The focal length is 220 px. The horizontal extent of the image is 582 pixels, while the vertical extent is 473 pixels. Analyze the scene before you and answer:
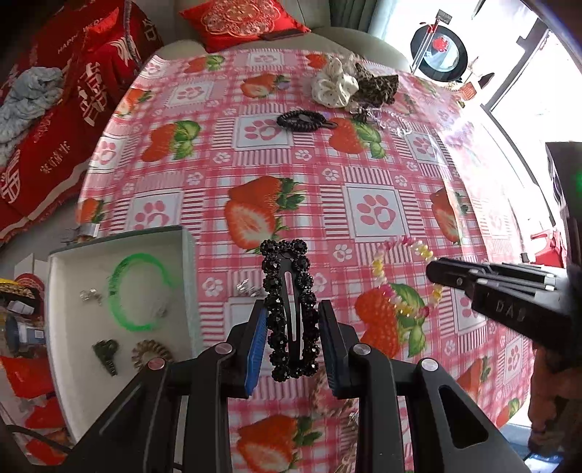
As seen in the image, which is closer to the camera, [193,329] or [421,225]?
[193,329]

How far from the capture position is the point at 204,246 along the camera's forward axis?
21.3 cm

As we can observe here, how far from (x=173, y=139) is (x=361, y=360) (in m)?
0.324

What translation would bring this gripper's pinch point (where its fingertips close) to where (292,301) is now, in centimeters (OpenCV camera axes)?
(0.0, -0.6, -0.9)

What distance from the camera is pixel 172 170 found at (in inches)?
9.28

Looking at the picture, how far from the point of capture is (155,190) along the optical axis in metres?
0.226

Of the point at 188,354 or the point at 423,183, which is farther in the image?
the point at 423,183

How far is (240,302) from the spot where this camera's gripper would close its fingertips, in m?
0.085

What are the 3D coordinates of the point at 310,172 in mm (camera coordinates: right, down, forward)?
(20, -88, 249)

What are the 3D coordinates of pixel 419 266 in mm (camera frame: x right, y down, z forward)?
(144, 21, 227)

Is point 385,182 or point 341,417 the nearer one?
point 341,417

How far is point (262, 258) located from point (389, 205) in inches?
6.28

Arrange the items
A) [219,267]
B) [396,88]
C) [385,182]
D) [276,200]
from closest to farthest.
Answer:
[219,267], [276,200], [385,182], [396,88]

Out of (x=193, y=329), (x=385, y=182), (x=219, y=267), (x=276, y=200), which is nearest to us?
(x=193, y=329)

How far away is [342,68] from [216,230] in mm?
318

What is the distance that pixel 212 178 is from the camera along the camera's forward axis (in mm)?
236

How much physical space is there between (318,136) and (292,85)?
0.450 feet

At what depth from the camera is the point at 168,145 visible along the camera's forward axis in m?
0.248

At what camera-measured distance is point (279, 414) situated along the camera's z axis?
16.9cm

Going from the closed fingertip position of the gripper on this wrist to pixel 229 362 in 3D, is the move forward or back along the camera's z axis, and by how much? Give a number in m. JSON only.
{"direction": "back", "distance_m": 0.060}

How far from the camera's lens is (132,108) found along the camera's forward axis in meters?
0.266

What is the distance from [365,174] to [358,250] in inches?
3.97

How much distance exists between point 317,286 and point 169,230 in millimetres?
148

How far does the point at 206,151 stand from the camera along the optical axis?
0.248 m

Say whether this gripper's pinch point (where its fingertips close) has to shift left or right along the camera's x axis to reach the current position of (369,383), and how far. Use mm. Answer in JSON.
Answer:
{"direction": "right", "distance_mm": 24}

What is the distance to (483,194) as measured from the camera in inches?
11.08

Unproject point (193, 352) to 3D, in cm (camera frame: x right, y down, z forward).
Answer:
(-7.8, 8.0, 15.0)
